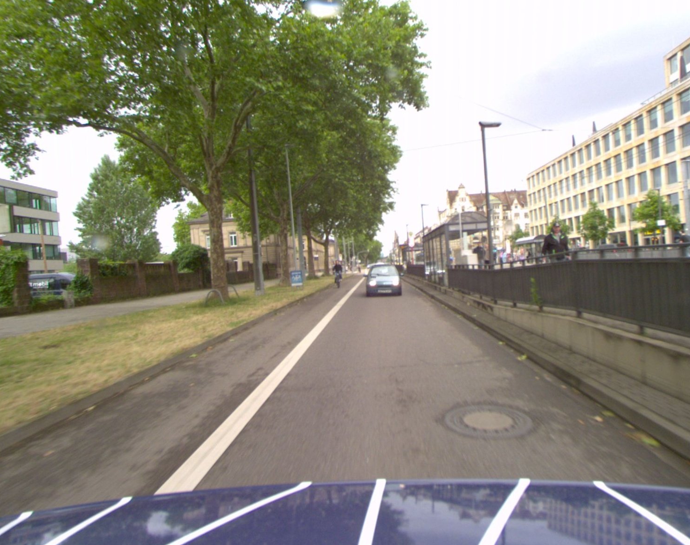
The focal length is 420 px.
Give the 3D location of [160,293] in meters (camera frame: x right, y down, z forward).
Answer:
(-12.74, 1.51, 31.08)

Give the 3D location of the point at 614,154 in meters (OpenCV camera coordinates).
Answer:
(39.68, -17.24, 58.63)

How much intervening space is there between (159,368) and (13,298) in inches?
651

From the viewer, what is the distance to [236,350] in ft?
29.0

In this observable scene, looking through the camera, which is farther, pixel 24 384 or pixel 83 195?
pixel 83 195

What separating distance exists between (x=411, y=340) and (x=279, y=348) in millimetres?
2675

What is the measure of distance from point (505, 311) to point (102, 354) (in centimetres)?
830

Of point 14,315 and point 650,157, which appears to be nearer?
point 14,315

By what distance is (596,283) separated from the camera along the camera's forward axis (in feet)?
16.5

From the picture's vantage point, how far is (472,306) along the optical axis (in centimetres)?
1171

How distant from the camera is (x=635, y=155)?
176ft

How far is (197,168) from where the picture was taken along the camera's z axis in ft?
78.1

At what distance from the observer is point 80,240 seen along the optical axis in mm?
52253

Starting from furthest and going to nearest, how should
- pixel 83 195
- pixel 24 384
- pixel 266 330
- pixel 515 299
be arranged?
pixel 83 195 > pixel 266 330 > pixel 515 299 > pixel 24 384

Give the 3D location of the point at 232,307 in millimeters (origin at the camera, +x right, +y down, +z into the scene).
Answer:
(-4337, 1403, 17365)

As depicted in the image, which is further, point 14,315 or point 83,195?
point 83,195

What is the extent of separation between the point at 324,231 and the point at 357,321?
42975mm

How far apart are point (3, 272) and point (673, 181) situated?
62277 millimetres

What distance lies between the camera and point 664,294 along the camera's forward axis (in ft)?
12.5

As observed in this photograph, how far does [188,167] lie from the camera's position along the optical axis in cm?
2369

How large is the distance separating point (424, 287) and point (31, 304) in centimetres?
1831

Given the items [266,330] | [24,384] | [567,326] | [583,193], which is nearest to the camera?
[567,326]

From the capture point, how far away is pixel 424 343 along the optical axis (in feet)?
27.5
